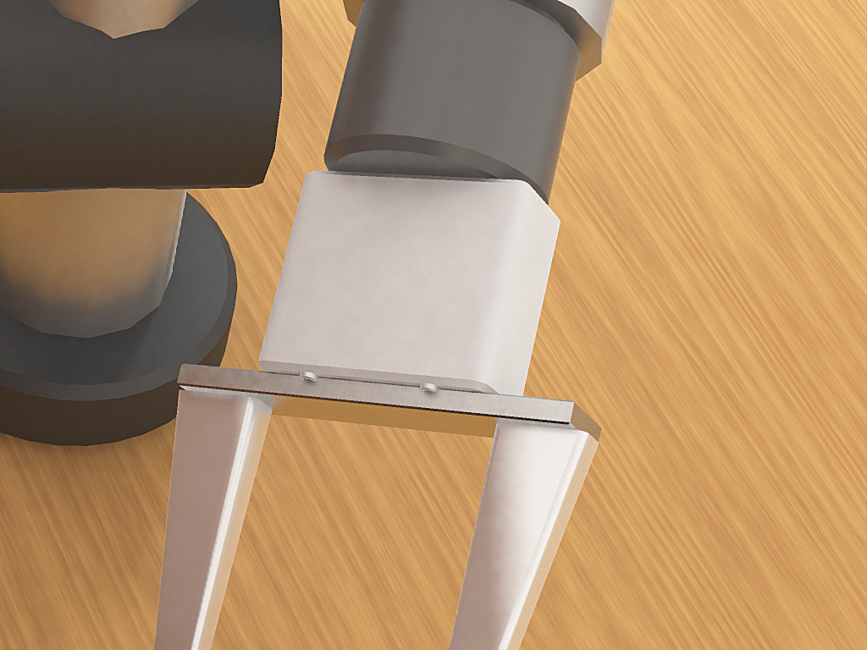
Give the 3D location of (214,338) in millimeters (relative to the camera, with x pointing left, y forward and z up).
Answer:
(80, 803, -5)

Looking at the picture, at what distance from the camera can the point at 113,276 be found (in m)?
0.767

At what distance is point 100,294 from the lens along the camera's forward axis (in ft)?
2.530

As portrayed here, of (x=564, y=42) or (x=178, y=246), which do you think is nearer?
(x=564, y=42)

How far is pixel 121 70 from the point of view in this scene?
27.02 inches

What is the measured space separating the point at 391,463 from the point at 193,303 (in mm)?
96

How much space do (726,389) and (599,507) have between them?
0.285 feet

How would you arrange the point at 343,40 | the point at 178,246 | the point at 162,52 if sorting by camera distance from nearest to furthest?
1. the point at 162,52
2. the point at 178,246
3. the point at 343,40

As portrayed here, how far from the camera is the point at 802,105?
3.294 ft

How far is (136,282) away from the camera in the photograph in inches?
30.53

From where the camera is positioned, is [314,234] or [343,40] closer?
[314,234]

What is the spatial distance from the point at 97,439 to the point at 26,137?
14.7cm

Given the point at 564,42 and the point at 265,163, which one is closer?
the point at 564,42

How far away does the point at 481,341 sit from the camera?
534mm

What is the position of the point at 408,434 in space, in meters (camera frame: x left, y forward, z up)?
(0.009, 0.835, -0.042)

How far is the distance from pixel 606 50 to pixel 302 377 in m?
0.481

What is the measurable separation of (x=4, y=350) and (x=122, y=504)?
69 millimetres

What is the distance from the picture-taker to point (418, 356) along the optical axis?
0.540 meters

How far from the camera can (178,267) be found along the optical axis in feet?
2.684

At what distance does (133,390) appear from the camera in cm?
78.1

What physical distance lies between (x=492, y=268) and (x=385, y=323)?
0.030 metres

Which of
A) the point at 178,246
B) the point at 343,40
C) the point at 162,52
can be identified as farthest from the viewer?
the point at 343,40

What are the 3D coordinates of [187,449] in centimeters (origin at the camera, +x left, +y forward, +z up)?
(6.3, 56.7, -3.2)
